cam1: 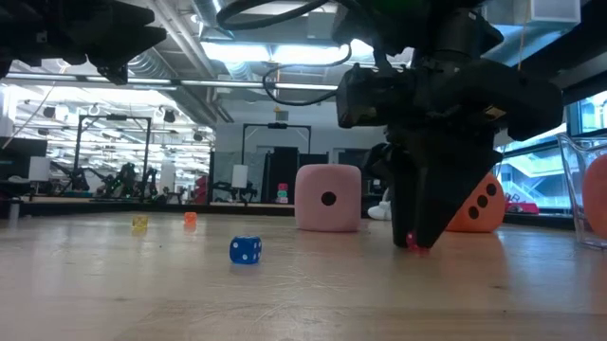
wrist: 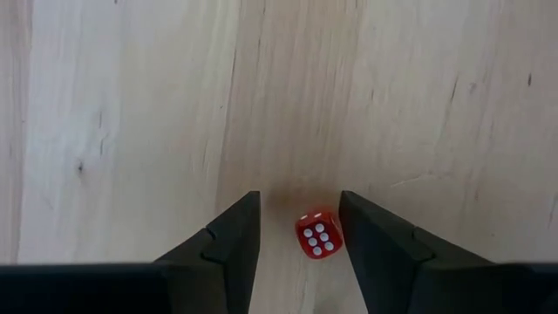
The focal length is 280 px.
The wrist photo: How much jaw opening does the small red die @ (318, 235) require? 1.5 cm or so.
